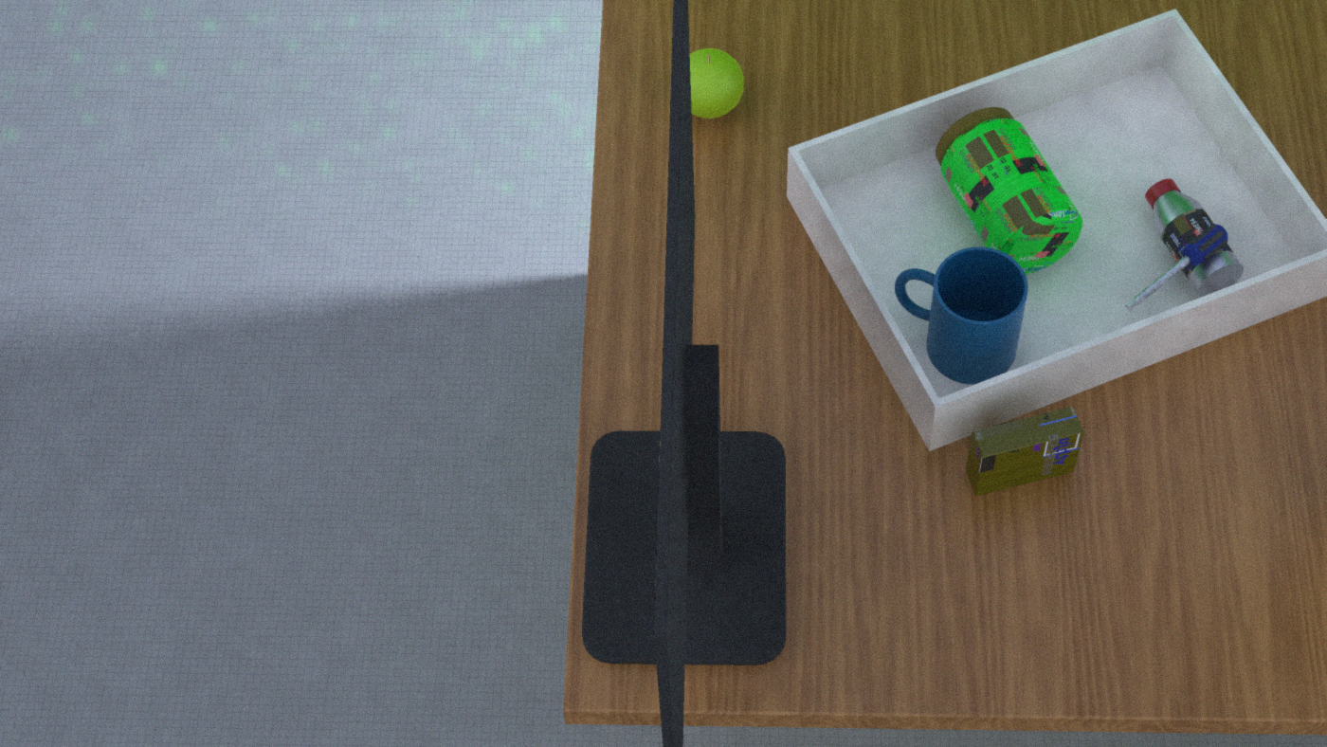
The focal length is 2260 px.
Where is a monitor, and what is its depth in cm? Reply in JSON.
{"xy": [689, 474], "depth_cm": 176.7}
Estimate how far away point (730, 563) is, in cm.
191.2
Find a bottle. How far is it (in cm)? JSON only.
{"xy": [1182, 228], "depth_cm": 203.4}
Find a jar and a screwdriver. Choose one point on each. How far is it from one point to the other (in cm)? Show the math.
Jar: at (1008, 189), depth ≈ 201.3 cm
Screwdriver: at (1190, 256), depth ≈ 200.1 cm
Gap across the image ≈ 17.1 cm
Depth gap = 201.3 - 200.1 = 1.2 cm
Total distance = √(gap across the image² + depth gap²) = √(17.1² + 1.2²) = 17.1 cm
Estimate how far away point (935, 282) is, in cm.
194.5
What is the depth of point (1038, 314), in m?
2.04
